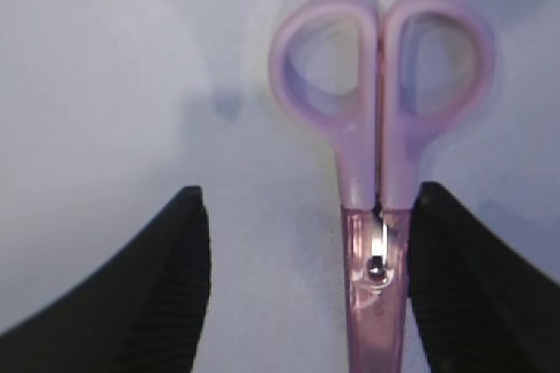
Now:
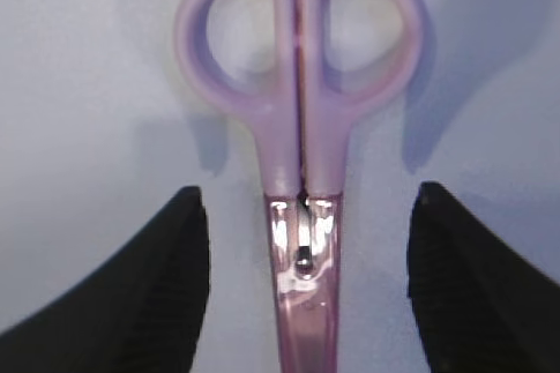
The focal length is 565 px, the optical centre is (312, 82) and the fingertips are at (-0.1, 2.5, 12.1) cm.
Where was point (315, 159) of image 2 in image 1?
[390, 175]
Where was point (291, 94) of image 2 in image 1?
[371, 116]
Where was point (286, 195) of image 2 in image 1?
[362, 208]
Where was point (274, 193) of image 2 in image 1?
[351, 206]
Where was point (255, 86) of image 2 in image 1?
[340, 108]
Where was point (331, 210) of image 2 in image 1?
[402, 223]
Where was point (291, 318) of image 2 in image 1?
[361, 322]
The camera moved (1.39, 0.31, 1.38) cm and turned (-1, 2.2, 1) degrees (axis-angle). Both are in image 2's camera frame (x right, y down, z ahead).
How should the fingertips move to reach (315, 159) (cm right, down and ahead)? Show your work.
In image 1: (390, 175)
Lens distortion: small
Corrected for the turn = (390, 175) rotated by (1, -2.2, -1) degrees = (369, 163)
Shift in x = 369 - 315 = 54 px
Pixels from centre = 369 - 312 = 57 px
Depth = (focal length · move right - pixels from centre · move ahead) / shift = (565 · 1.39 - 57 · 1.38) / 54 = (785.35 - 78.66) / 54 = 706.69 / 54 = 13.1 cm
Right of the camera = (x - centre x) · depth / focal length = (315 - 312) · 13.1 / 565 = 0.1 cm
Down from the camera = (y - centre y) · depth / focal length = (159 - 82) · 13.1 / 565 = 1.8 cm
From the fingertips = (right, down, depth) - fingertips = (0.1, 1.8, 13.1) - (-0.1, 2.5, 12.1) = (0.2, -0.7, 1.0) cm
Would closing now pinch that exact spot? maybe
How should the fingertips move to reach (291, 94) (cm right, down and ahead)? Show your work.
In image 1: (371, 116)
Lens distortion: small
Corrected for the turn = (371, 116) rotated by (1, -2.2, -1) degrees = (350, 105)
Shift in x = 350 - 291 = 59 px
Pixels from centre = 350 - 312 = 38 px
Depth = (focal length · move right - pixels from centre · move ahead) / shift = (565 · 1.39 - 38 · 1.38) / 59 = (785.35 - 52.44) / 59 = 732.91 / 59 = 12.4 cm
Right of the camera = (x - centre x) · depth / focal length = (291 - 312) · 12.4 / 565 = -0.5 cm
Down from the camera = (y - centre y) · depth / focal length = (94 - 82) · 12.4 / 565 = 0.3 cm
From the fingertips = (right, down, depth) - fingertips = (-0.5, 0.3, 12.4) - (-0.1, 2.5, 12.1) = (-0.4, -2.2, 0.3) cm
Would closing now pinch that exact spot? no
